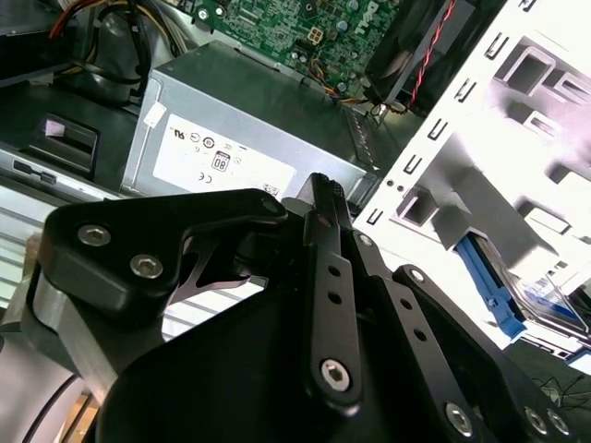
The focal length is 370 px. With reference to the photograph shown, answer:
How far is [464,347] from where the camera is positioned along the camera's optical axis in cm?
9.3

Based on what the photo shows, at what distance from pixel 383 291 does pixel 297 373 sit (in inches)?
1.50

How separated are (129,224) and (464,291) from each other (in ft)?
1.56

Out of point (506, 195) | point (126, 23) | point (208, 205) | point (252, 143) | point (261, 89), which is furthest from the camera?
point (506, 195)

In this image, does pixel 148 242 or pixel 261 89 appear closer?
pixel 148 242

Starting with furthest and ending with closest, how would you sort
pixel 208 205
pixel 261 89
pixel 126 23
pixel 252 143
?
pixel 126 23 → pixel 261 89 → pixel 252 143 → pixel 208 205

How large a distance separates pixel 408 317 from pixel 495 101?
0.33m

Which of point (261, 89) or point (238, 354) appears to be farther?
point (261, 89)

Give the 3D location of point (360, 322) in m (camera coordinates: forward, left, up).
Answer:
(0.090, -0.016, -0.025)

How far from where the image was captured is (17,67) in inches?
10.27

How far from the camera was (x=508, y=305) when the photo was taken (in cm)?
29.4

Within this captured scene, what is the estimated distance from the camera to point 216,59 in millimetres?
265

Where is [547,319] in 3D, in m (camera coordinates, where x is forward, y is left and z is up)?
(0.294, -0.205, -0.082)

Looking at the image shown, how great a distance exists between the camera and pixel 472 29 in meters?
0.17

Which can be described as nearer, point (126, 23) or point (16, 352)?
point (126, 23)

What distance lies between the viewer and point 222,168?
0.22 meters

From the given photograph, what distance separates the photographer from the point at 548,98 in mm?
335

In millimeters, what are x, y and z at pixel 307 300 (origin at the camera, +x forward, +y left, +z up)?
(79, -3, -17)

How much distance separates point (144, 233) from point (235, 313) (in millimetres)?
27

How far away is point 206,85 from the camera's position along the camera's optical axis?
0.683 feet

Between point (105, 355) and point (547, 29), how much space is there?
39.7 cm

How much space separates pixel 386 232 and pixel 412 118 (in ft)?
0.76

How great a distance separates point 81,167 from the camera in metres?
0.22
